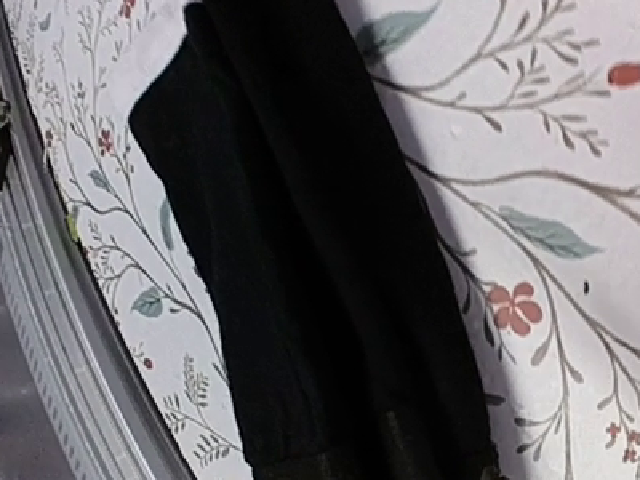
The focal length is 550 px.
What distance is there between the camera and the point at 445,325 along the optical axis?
14.1cm

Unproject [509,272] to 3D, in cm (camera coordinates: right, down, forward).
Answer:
(5.0, 0.9, 13.8)

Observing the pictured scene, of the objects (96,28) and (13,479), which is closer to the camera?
(96,28)

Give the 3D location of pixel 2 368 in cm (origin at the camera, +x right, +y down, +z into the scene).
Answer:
(-32.3, 13.1, 48.1)

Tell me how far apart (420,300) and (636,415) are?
0.065 metres

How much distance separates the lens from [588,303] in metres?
0.124

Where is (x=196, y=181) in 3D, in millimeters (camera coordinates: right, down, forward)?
(-48, -22, 207)

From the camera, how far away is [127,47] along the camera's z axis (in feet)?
0.864

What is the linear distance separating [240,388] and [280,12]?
0.381 ft

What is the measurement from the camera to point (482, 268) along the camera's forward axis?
14.3 cm

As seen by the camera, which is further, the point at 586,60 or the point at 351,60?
the point at 351,60

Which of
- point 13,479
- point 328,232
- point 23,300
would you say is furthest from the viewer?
point 13,479

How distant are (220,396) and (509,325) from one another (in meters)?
0.136

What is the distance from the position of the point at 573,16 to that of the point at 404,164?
62 mm

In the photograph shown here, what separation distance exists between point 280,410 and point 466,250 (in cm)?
6.7

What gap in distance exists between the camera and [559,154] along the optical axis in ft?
0.415

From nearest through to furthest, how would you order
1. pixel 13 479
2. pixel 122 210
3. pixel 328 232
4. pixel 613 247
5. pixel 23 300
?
1. pixel 613 247
2. pixel 328 232
3. pixel 122 210
4. pixel 23 300
5. pixel 13 479

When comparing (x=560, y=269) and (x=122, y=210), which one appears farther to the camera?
(x=122, y=210)

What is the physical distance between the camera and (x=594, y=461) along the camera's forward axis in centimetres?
12.4

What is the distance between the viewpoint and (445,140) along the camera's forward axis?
14.7cm

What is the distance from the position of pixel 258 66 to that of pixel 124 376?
0.230 meters

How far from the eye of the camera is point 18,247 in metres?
0.402

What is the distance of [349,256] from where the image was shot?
0.143 metres
